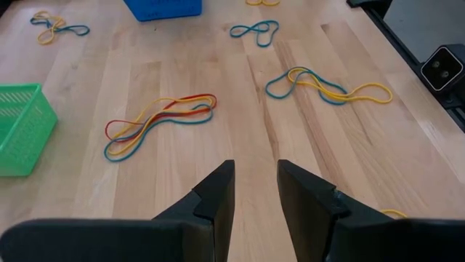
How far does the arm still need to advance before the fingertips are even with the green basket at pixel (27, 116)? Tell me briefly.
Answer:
Around 166 millimetres to go.
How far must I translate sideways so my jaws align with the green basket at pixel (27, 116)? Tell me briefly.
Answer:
Probably 253 millimetres to the left.
